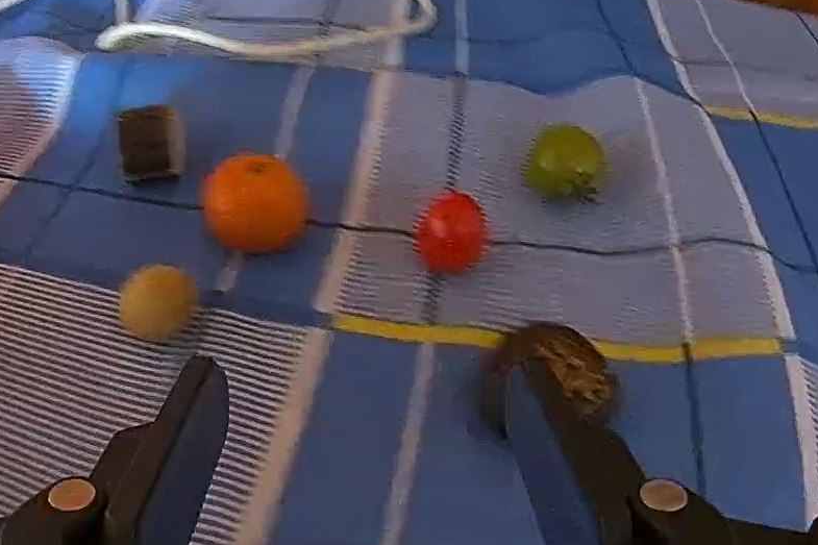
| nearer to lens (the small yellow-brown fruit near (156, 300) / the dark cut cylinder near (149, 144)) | The small yellow-brown fruit |
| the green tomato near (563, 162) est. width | 1.3 inches |
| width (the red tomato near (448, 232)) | 1.1 inches |
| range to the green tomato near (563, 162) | 9.6 inches |
